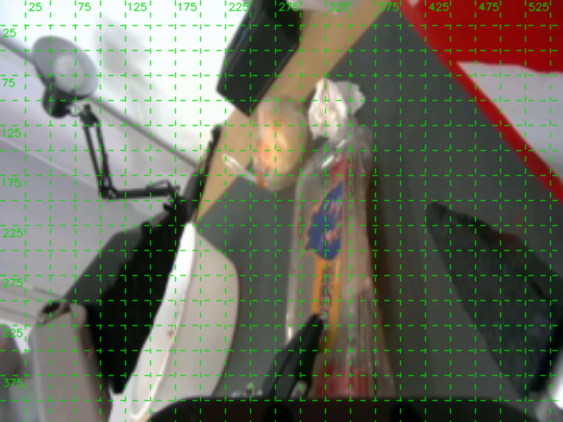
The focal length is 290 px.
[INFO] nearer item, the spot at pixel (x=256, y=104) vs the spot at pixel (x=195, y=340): spot at pixel (x=195, y=340)
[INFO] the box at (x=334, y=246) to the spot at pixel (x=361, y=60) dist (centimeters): 22.4
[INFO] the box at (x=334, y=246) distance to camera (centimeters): 25.0
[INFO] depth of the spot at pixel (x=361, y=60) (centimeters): 37.8
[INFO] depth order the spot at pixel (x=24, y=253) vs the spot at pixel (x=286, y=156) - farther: spot at pixel (x=24, y=253)
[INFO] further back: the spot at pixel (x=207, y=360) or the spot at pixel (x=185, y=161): spot at pixel (x=185, y=161)
